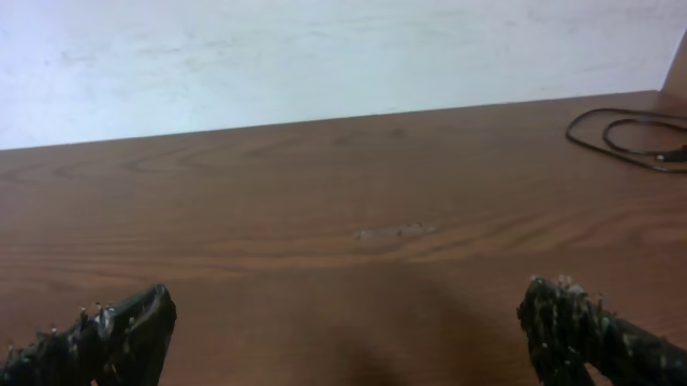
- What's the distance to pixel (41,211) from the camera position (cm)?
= 45
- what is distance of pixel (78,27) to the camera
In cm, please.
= 52
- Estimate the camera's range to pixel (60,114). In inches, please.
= 23
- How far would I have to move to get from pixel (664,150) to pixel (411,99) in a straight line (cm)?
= 35
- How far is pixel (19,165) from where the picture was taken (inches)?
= 22
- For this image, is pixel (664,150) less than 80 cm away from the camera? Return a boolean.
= true
